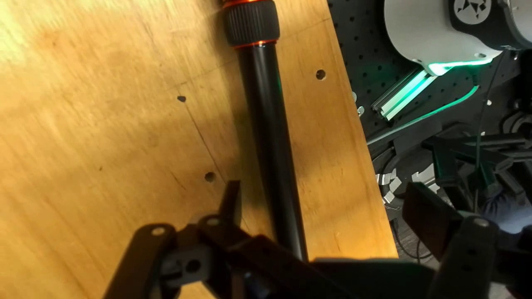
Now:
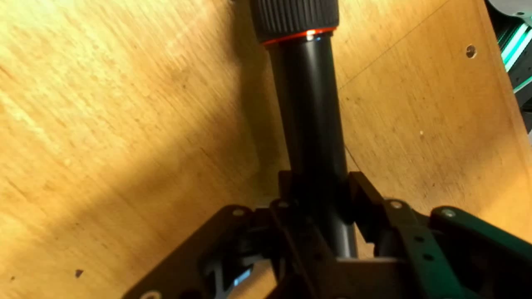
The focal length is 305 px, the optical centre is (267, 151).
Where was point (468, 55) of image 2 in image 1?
[317, 77]
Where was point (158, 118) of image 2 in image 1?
[24, 63]
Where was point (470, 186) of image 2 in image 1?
[310, 186]
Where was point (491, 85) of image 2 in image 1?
[338, 107]
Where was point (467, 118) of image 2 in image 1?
[312, 128]
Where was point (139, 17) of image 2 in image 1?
out of view
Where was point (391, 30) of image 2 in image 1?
hidden
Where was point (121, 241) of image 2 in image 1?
out of view
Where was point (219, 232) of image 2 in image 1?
on the gripper
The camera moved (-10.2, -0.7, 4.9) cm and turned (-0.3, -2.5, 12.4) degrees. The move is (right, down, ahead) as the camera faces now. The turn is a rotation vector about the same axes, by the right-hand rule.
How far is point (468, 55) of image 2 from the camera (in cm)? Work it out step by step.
In image 1: (317, 77)
Lens distortion: small
With the camera's turn undone = (317, 77) rotated by (0.3, 2.5, -12.4) degrees = (313, 64)
Disparity in x = 313 - 468 = -155 px
Pixels from centre = 313 - 267 = 46 px
Depth = (focal length · move right - pixels from centre · move ahead) / disparity = (305 · (-10.2) - 46 · 4.9) / (-155) = (-3111 - 225.4) / (-155) = -3336.4 / (-155) = 21.5 cm
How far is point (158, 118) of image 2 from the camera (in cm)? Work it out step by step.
In image 1: (24, 63)
Lens distortion: small
With the camera's turn undone = (24, 63) rotated by (0.3, 2.5, -12.4) degrees = (32, 115)
Disparity in x = 32 - 158 = -126 px
Pixels from centre = 32 - 267 = -235 px
Depth = (focal length · move right - pixels from centre · move ahead) / disparity = (305 · (-10.2) - (-235) · 4.9) / (-126) = (-3111 - (-1151.5)) / (-126) = -1959.5 / (-126) = 15.6 cm
